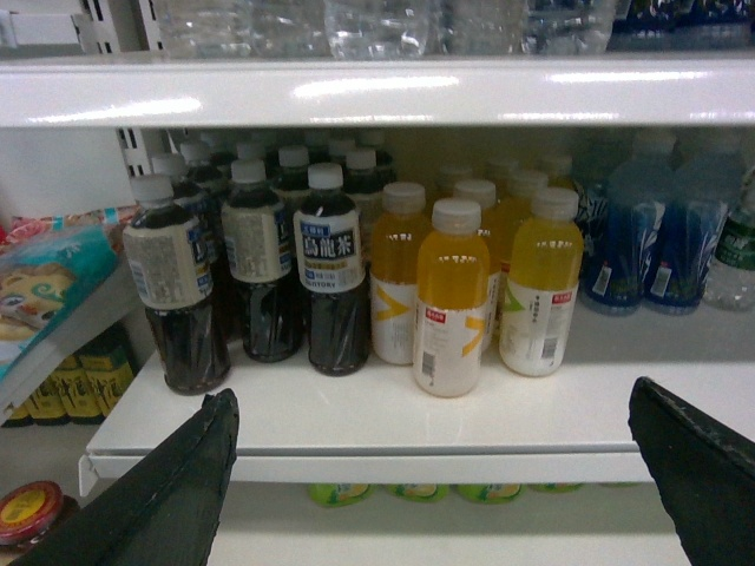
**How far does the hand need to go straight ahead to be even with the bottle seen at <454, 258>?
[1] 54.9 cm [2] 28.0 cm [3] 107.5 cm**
2

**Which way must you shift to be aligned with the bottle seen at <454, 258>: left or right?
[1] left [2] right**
2

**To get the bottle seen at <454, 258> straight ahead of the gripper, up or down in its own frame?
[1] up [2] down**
2

